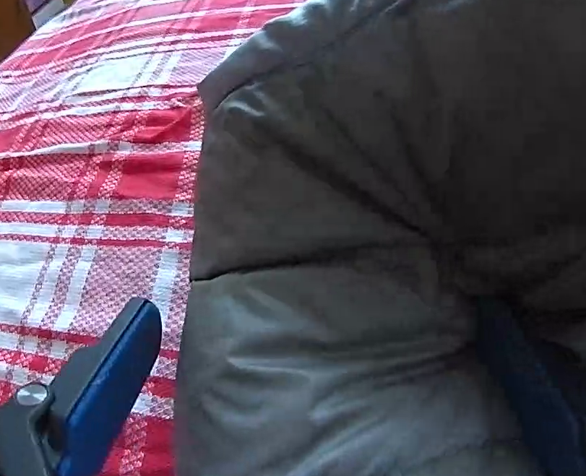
Which of the point at (352, 115) and the point at (107, 417) is the camera farther from?

The point at (352, 115).

Which sits further from the lens, the point at (127, 204) or the point at (337, 167)?

The point at (127, 204).

For this image, determine the depth of the point at (397, 108).

10.6 cm.

